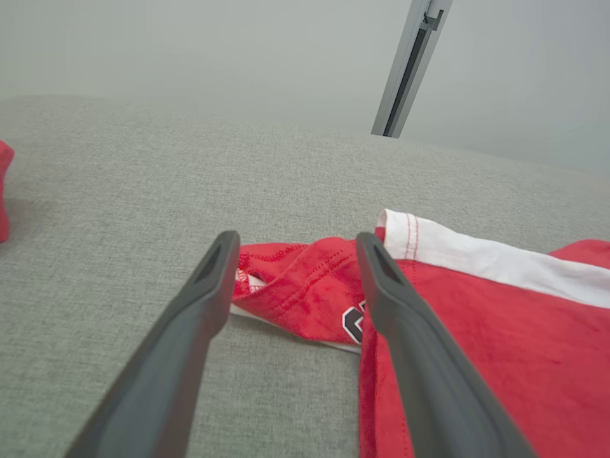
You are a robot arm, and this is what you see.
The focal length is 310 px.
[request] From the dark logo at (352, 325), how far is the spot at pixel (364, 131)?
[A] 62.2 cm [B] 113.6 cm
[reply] A
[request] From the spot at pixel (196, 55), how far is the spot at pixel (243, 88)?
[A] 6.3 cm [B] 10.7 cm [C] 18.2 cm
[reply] B
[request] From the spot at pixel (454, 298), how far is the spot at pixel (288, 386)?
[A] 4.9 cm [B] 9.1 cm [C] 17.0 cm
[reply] B
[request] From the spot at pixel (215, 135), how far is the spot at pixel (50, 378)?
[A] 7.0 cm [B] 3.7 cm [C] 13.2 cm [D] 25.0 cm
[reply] D
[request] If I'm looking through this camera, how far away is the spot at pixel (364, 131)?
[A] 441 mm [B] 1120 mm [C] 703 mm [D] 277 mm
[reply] C
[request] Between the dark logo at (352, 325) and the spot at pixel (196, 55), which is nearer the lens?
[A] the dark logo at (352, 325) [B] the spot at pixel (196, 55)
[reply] A
